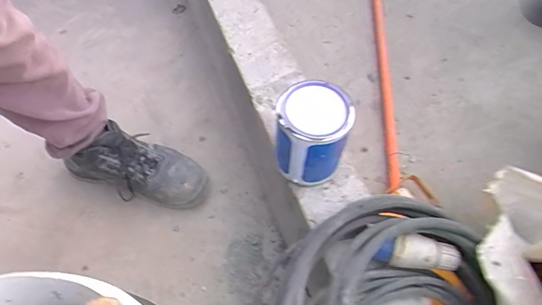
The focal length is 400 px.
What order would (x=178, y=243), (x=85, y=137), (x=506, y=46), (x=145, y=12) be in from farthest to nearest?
(x=145, y=12) → (x=506, y=46) → (x=178, y=243) → (x=85, y=137)

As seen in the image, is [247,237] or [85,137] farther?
[247,237]

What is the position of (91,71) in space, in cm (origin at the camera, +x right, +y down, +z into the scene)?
(-43.9, -19.9, 97.9)

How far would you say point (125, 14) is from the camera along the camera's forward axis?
43.86 inches

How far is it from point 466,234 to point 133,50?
88.7cm

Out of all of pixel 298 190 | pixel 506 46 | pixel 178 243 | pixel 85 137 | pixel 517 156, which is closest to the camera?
pixel 298 190

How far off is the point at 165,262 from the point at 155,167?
7.04 inches

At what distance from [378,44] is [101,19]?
755mm

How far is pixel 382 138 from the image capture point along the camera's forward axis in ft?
2.896

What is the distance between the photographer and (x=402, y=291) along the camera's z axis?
519mm

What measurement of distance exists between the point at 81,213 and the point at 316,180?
50.0cm

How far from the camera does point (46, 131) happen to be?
24.18 inches

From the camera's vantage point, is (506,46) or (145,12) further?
(145,12)

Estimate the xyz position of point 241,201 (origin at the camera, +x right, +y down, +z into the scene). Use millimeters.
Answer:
(-60, 99, 805)

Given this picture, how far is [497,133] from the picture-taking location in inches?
35.33

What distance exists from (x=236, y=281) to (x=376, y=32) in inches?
27.80

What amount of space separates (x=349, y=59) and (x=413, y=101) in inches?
7.22

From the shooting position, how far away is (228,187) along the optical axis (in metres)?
0.824

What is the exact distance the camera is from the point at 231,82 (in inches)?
35.61

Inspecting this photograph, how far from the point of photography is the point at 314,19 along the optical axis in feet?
3.492

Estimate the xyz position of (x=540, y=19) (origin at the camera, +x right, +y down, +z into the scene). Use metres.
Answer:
(0.730, -0.360, 1.081)

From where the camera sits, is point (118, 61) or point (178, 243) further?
point (118, 61)

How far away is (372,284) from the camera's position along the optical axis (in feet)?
1.697
